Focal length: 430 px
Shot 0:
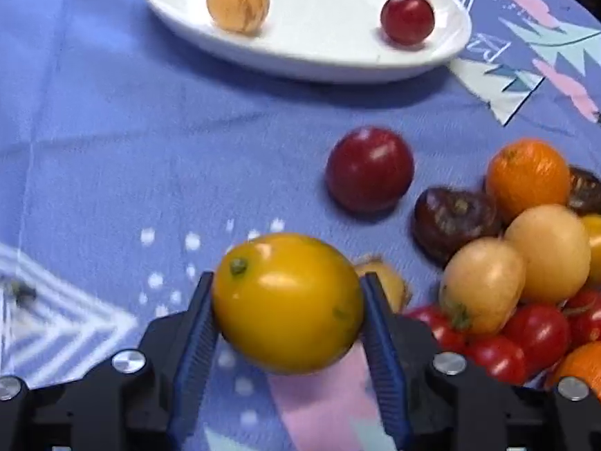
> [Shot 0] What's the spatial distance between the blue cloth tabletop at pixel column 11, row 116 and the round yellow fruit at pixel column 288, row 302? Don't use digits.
Eight inches
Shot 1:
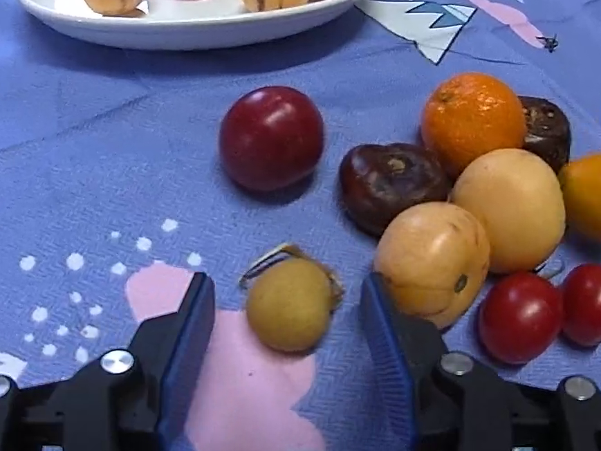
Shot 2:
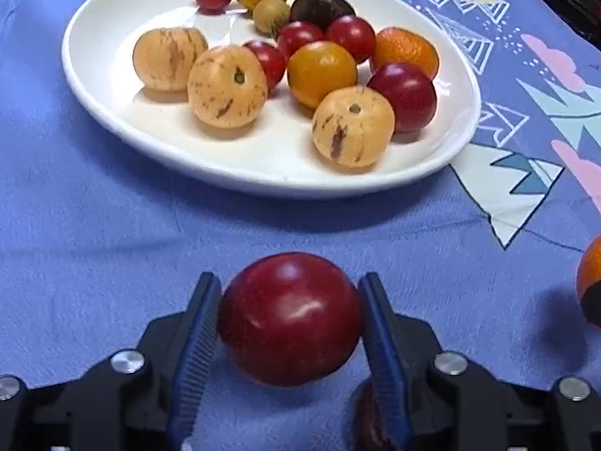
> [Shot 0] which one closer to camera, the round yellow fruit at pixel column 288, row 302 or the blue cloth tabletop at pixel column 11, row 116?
The round yellow fruit
